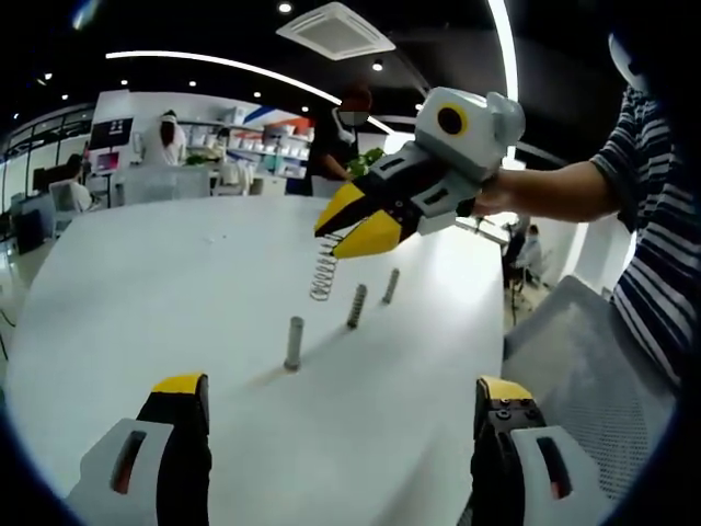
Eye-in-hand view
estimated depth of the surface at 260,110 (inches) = 152
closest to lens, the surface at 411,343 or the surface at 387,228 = surface at 387,228
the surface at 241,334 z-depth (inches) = 9
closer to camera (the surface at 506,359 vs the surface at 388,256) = surface at 506,359
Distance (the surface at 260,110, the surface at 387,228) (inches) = 214
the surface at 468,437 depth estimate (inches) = 6
